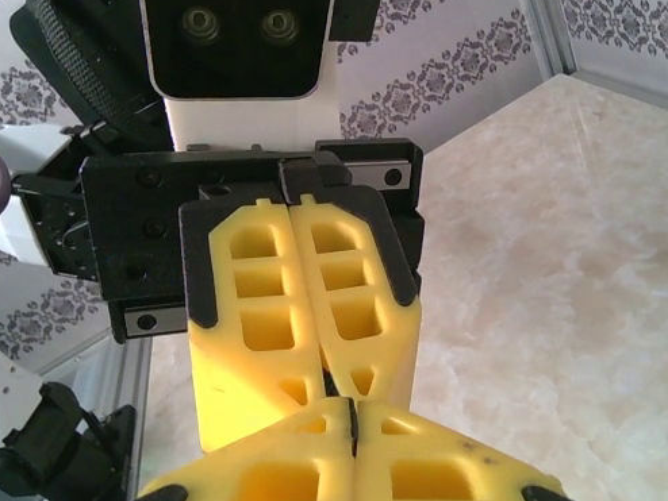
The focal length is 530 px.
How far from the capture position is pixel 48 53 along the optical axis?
0.203 metres

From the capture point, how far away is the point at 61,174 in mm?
265

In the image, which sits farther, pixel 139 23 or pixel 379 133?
pixel 379 133

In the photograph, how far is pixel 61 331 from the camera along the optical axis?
2.740ft

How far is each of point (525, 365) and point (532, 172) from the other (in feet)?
0.899

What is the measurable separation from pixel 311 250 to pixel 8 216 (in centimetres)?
19.6

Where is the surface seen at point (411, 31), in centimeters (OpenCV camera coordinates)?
(11.0, -31.0, 73.4)

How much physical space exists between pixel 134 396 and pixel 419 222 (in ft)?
1.966

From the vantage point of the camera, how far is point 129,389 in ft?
2.289

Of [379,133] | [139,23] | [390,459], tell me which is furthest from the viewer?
[379,133]

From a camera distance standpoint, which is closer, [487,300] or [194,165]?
[194,165]

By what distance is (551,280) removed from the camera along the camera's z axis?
49.0 centimetres

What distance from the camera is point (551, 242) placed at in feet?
1.727

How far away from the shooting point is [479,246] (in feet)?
1.881

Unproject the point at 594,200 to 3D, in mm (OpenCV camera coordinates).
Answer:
(270, -52, 537)

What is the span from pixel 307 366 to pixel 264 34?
81 mm

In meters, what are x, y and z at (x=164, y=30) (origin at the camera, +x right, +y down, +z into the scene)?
(-0.040, -0.052, 0.124)

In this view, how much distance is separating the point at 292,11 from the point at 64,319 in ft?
2.702

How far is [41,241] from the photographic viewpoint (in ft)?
0.848

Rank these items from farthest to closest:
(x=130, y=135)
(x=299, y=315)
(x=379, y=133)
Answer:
1. (x=379, y=133)
2. (x=130, y=135)
3. (x=299, y=315)

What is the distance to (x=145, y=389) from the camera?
680 millimetres

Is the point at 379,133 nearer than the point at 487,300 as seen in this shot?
No

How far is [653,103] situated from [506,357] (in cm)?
40.1
